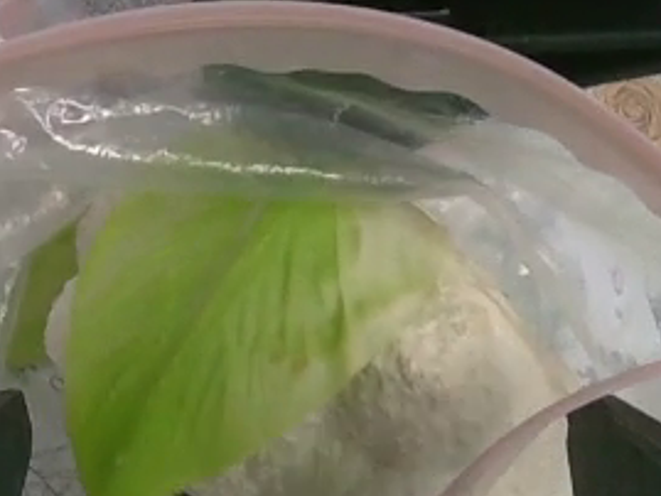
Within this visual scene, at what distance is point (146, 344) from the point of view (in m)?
0.17

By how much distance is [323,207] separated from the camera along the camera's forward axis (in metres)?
0.17

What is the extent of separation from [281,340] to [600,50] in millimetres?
84

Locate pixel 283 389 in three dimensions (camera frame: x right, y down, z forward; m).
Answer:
(-0.008, 0.025, 0.169)

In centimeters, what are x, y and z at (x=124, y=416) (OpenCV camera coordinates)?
(-3.7, 3.0, 17.0)

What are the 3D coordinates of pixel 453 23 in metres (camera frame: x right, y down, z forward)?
(0.023, -0.043, 0.187)

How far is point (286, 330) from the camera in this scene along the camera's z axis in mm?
168

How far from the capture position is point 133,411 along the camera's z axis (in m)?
0.17

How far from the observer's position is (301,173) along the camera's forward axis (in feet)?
0.54

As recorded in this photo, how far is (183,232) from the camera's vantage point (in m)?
0.17

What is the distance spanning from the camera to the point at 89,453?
171 mm

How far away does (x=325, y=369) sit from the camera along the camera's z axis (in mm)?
170

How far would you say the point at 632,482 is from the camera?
0.12 m
